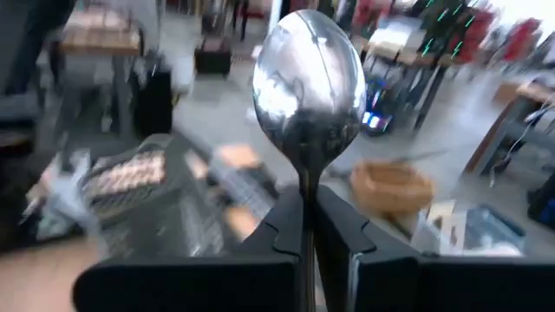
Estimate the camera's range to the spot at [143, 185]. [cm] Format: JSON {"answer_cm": 29.1}
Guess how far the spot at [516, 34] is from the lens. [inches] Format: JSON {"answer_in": 154.5}
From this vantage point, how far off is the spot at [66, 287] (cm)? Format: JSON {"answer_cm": 31.8}
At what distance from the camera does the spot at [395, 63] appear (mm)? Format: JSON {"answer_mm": 3047}
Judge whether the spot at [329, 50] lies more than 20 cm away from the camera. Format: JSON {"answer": false}
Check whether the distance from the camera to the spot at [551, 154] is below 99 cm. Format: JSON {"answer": false}
